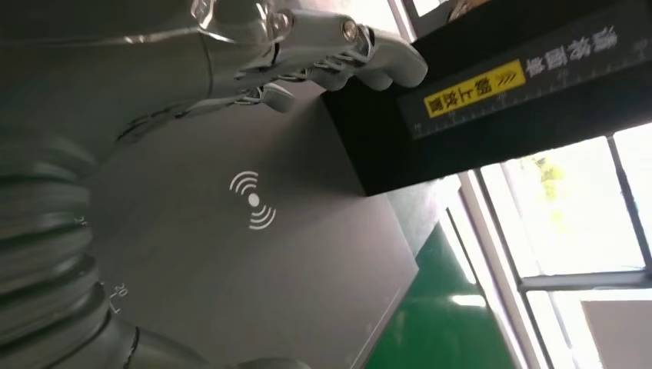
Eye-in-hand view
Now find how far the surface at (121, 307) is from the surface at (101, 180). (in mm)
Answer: 83 millimetres
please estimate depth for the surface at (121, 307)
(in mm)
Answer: 209 millimetres
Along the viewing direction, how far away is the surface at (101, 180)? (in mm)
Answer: 214 millimetres
